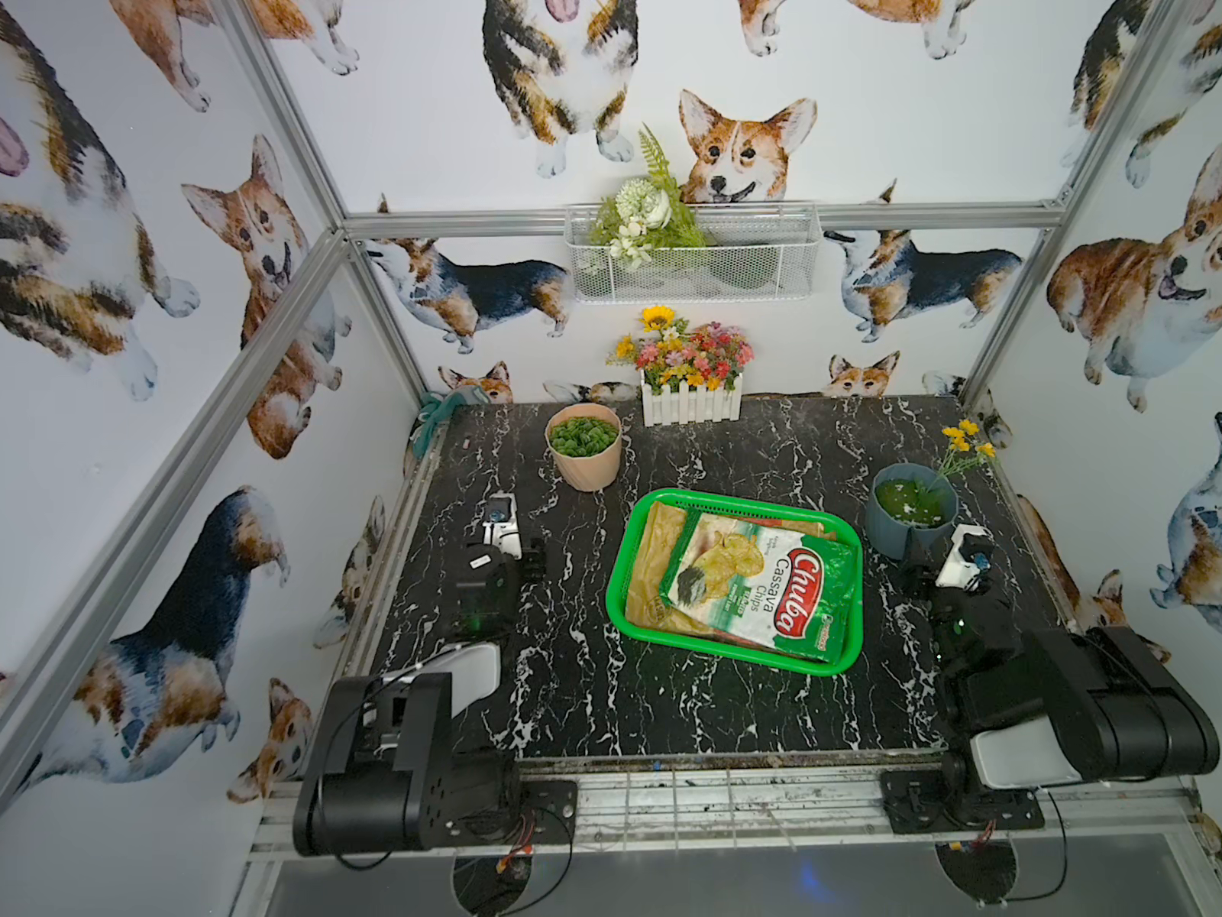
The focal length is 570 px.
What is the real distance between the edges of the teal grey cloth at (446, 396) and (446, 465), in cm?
16.2
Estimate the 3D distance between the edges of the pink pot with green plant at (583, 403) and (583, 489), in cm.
16.3
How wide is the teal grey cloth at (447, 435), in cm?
15.5
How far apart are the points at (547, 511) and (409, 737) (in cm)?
63.1
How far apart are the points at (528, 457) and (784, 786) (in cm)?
73.3
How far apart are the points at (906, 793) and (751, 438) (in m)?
0.66
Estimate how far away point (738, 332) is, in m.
1.11
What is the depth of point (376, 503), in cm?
105.9
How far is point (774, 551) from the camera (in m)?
0.90
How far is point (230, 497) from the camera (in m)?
0.70
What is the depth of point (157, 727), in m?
0.60
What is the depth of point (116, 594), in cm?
52.5
